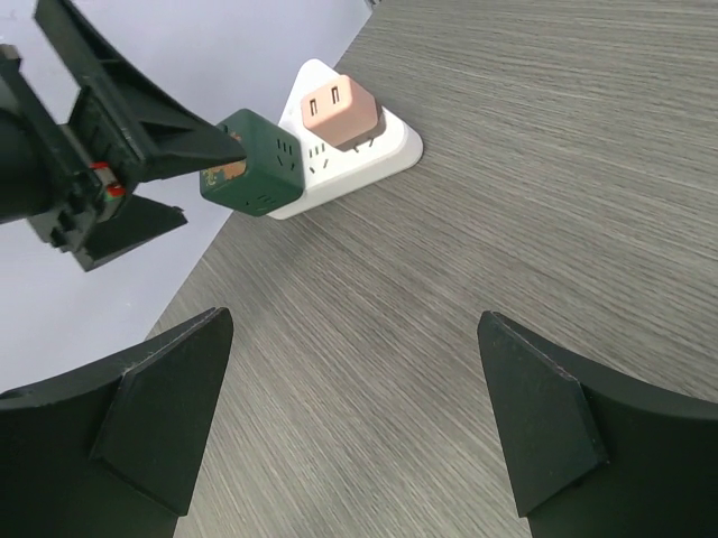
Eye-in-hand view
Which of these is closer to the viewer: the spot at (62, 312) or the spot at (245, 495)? The spot at (245, 495)
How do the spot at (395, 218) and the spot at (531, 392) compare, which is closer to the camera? The spot at (531, 392)
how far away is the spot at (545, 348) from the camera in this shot 0.11 metres
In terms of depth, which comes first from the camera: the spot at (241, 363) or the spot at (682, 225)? The spot at (682, 225)
